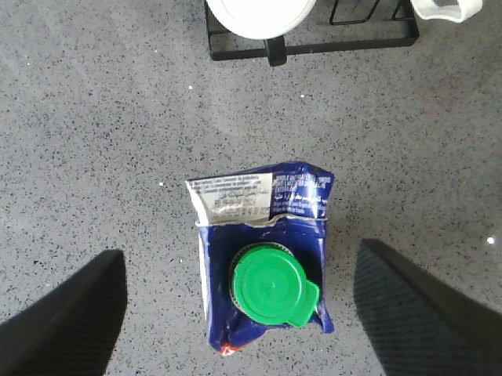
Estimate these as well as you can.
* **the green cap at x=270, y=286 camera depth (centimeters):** 16.9
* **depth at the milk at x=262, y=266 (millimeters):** 171
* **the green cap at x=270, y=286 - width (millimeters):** 39
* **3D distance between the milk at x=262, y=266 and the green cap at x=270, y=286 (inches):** 0.4
